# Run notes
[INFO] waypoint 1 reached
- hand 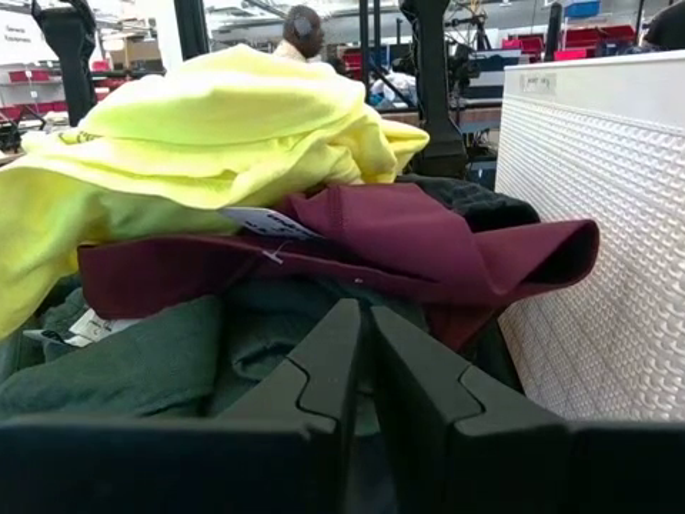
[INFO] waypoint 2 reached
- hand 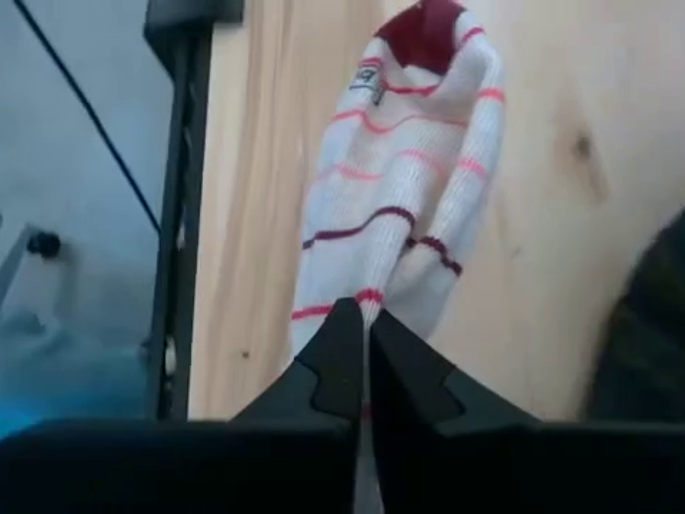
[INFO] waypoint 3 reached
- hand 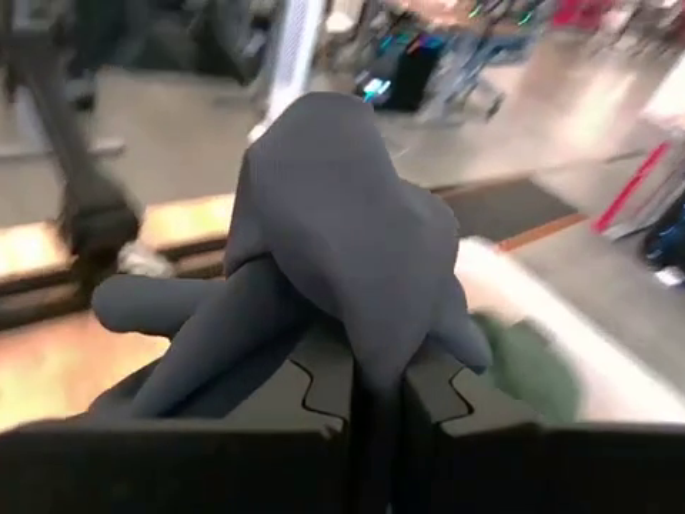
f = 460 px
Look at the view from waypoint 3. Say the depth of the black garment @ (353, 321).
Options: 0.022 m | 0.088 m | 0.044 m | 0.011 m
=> 0.088 m
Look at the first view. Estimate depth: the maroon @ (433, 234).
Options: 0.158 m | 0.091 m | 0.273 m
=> 0.158 m
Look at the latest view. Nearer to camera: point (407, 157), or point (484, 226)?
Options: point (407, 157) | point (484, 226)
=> point (484, 226)
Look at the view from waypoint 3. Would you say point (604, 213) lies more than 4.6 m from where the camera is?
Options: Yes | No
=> No
